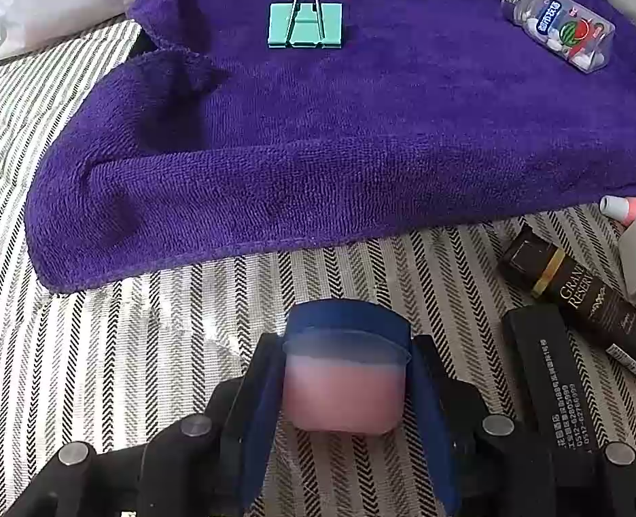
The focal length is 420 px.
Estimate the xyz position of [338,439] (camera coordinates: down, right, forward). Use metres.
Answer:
(0.053, 0.005, 0.113)

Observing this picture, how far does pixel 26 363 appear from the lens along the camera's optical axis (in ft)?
0.41

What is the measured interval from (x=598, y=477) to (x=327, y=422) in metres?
0.07

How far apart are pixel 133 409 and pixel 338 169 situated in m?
0.10

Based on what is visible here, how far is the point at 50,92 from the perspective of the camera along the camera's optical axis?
215 millimetres

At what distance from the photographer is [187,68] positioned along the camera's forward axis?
175 millimetres

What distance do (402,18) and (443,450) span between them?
253mm

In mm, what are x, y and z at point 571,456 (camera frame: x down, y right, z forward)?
(41, 50, 66)

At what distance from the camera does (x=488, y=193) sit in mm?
137

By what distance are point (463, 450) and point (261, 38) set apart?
0.23m

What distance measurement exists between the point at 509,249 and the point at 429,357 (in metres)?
0.06

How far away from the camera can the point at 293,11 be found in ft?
0.66

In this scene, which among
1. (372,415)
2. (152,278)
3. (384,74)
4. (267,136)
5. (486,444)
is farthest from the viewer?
(384,74)

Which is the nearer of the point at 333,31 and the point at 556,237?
the point at 556,237

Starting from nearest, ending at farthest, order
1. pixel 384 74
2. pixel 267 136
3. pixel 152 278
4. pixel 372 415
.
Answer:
pixel 372 415, pixel 152 278, pixel 267 136, pixel 384 74

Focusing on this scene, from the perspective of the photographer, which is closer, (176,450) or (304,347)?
(176,450)

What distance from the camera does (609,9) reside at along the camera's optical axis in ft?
0.72

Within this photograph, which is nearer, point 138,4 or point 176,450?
point 176,450

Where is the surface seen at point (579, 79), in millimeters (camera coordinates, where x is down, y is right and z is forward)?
(-110, 161, 205)

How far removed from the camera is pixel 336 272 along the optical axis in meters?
0.14

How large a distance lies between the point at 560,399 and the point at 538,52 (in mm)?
221

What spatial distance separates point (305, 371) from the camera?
0.347 feet

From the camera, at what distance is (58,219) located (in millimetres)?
122
